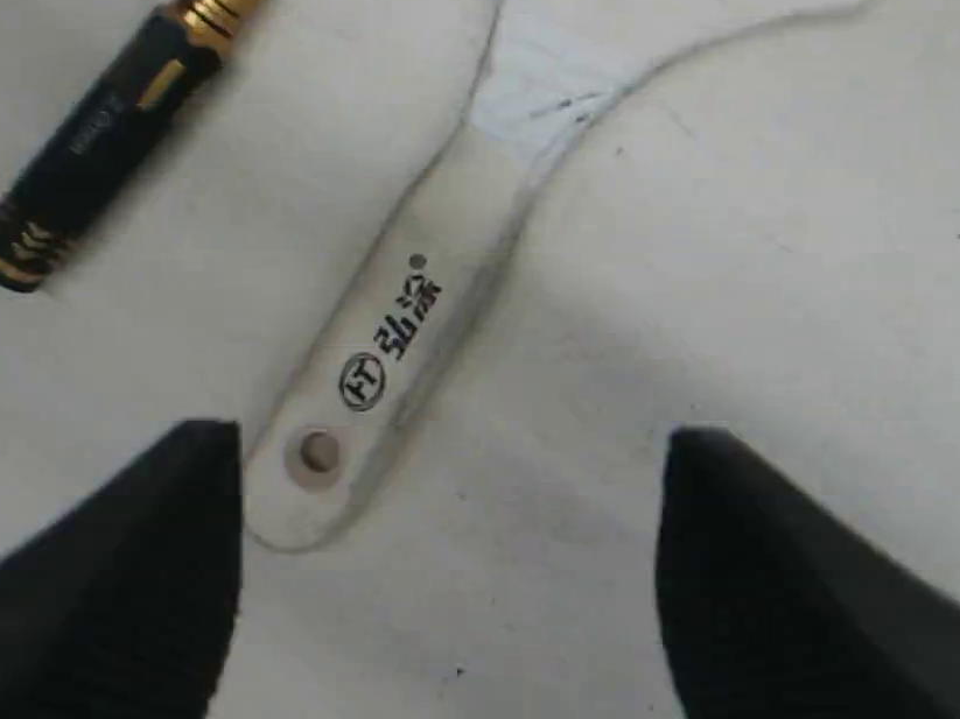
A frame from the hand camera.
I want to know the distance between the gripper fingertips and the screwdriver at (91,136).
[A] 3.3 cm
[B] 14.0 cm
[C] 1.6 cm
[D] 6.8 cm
B
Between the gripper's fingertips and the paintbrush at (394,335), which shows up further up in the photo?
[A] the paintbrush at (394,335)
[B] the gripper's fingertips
A
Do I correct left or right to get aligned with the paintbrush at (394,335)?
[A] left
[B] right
A
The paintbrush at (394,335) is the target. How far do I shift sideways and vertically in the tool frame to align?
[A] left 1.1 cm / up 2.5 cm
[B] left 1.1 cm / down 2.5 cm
B
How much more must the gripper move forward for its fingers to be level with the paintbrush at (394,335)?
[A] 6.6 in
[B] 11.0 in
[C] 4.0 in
C
